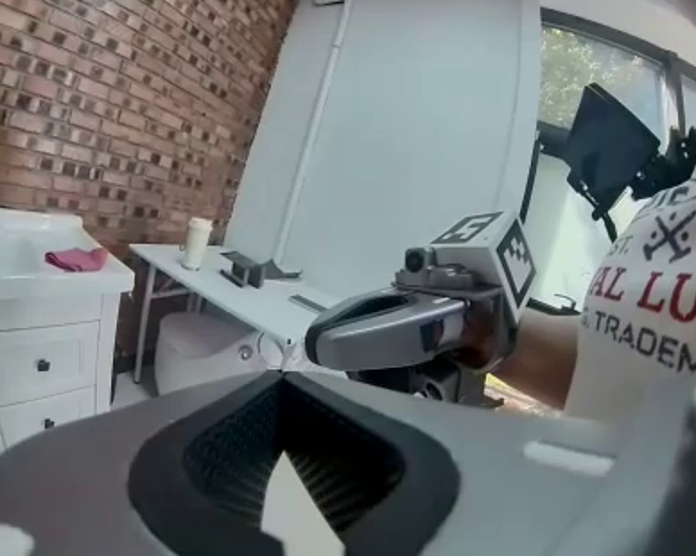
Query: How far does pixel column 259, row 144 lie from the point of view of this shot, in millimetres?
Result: Somewhere near 1521 millimetres.
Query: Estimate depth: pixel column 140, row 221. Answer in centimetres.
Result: Looks like 102.1 centimetres.
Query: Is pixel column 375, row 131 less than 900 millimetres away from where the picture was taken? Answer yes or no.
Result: no
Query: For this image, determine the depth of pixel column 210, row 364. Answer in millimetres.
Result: Approximately 905 millimetres.
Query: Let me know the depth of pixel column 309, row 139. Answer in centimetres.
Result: Pixel column 309, row 139 sits about 140.7 centimetres away.
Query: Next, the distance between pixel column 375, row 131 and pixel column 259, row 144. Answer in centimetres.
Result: About 75.1 centimetres, straight-line.
